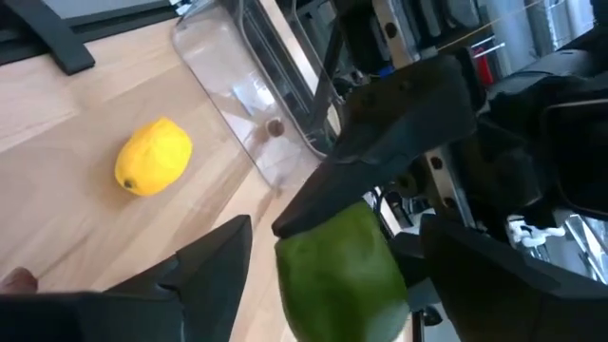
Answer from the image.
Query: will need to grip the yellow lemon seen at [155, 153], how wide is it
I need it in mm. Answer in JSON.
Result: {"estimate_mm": 43}
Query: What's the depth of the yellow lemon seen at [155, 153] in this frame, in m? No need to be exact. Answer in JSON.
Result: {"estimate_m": 0.22}
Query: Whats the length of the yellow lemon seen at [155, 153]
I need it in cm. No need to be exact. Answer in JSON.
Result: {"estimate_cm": 6}
